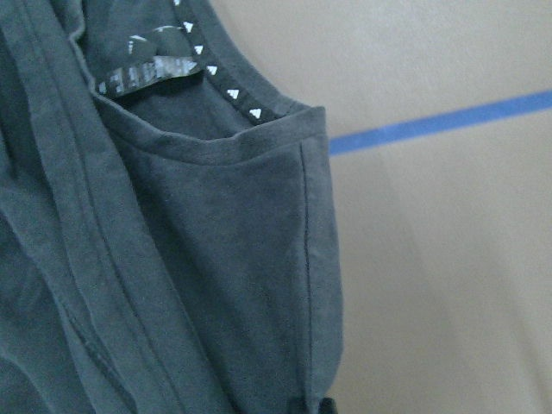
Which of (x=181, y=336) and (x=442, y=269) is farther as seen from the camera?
(x=442, y=269)

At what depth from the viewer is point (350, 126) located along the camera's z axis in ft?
0.692

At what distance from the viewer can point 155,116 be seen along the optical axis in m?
0.218

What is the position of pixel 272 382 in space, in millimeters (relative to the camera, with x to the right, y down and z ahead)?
(-2, 78, 177)

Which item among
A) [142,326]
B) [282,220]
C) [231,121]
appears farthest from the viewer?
[231,121]

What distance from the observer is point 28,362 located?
0.653 ft

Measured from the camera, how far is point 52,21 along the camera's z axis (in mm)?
213

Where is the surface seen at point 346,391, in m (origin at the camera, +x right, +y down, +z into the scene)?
(0.033, 0.088, 0.188)

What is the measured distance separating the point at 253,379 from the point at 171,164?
111mm

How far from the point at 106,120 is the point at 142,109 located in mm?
20

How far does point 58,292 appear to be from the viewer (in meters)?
0.187

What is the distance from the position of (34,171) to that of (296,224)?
0.137 metres

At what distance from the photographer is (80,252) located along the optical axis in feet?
0.576

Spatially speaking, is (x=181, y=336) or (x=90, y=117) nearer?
(x=181, y=336)

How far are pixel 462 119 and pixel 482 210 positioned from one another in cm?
4.8

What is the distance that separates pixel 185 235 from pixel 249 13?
13.5cm

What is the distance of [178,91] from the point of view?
0.219m

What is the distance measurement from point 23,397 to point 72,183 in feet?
0.377

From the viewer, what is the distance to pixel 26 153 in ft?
0.674

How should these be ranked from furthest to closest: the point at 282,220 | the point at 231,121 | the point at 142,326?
the point at 231,121, the point at 282,220, the point at 142,326

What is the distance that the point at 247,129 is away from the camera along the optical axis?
200 millimetres

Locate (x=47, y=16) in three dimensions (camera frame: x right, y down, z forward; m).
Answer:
(-0.123, -0.102, 0.213)

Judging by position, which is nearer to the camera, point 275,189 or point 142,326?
point 142,326
